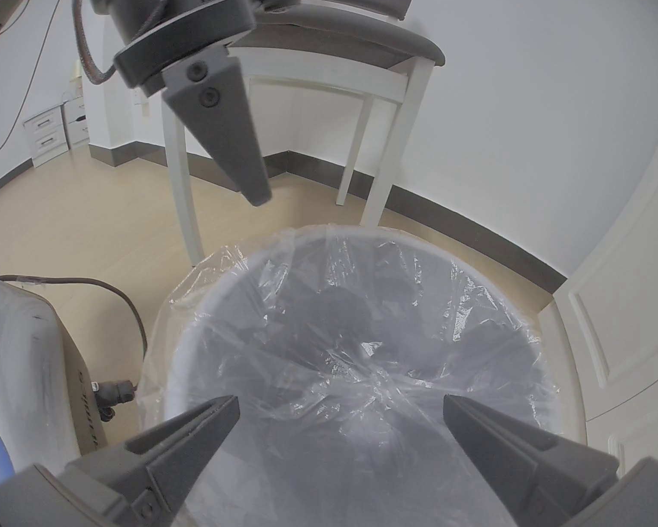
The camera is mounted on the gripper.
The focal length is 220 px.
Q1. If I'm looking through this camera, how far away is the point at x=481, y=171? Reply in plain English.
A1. The estimated depth of the point at x=481, y=171 from the camera is 60.4 cm.

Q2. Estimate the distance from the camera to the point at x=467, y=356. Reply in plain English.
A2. In camera coordinates, the point at x=467, y=356 has a depth of 16.0 cm.

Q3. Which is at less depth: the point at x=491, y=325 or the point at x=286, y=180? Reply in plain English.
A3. Between the point at x=491, y=325 and the point at x=286, y=180, the one more in the foreground is the point at x=491, y=325.

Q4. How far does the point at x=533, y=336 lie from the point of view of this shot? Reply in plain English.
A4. As far as I can tell, the point at x=533, y=336 is 12.5 cm from the camera.

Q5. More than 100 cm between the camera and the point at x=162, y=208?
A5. No.

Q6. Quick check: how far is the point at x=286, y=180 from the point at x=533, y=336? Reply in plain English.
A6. The point at x=286, y=180 and the point at x=533, y=336 are 88.6 cm apart.

